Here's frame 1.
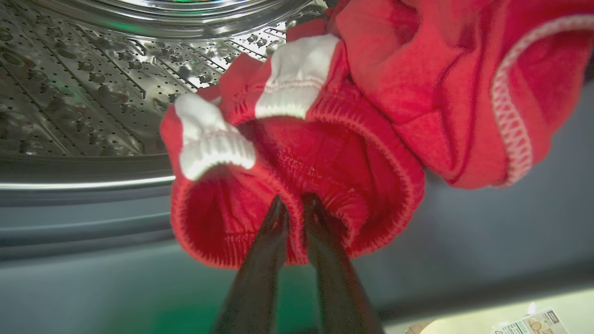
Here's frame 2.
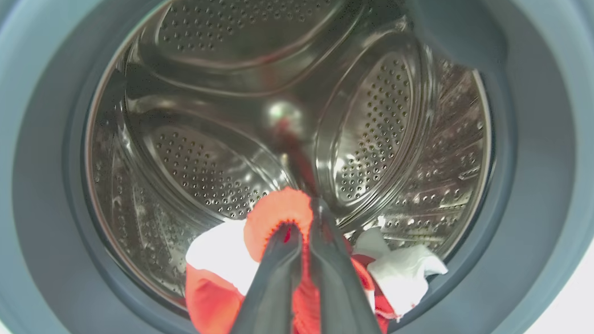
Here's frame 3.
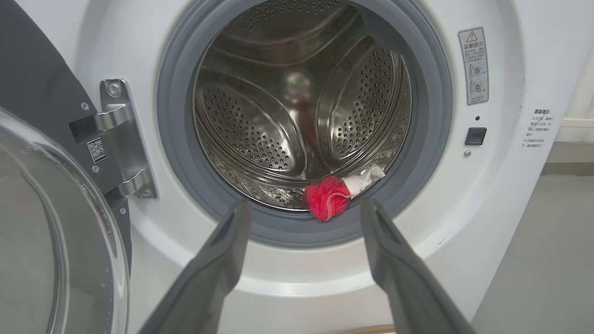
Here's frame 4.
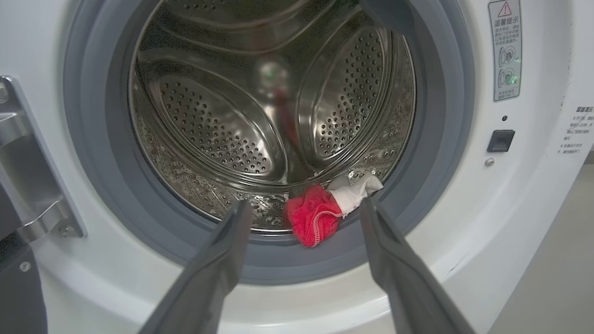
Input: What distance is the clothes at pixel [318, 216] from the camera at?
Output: 34.3 centimeters
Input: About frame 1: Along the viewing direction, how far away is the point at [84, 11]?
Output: 25.3 centimeters
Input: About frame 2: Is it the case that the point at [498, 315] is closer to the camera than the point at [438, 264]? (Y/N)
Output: Y
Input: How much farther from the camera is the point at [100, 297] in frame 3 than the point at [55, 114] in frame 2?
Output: 7.5 centimeters
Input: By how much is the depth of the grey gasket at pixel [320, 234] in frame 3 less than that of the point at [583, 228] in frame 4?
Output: 45.1 centimeters
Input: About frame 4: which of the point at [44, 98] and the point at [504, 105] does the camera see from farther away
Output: The point at [504, 105]
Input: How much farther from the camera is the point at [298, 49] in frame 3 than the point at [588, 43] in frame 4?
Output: 40.9 centimeters
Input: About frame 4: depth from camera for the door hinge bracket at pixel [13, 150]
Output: 20.3 centimeters
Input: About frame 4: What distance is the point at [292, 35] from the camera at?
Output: 52.0 centimeters
